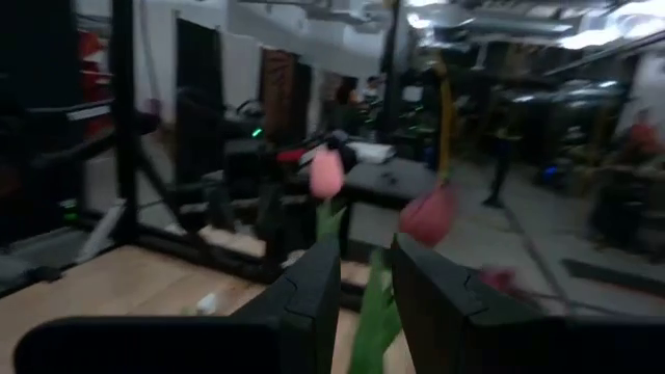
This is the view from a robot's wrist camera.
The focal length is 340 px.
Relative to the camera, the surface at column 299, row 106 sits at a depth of 17.1 ft.
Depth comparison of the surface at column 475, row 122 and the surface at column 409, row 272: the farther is the surface at column 475, row 122.
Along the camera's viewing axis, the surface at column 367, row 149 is 4.7 ft out.
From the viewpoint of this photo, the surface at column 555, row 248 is 10.9 ft away.
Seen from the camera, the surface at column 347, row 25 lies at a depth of 17.4 ft.
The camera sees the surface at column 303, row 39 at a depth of 17.5 ft.
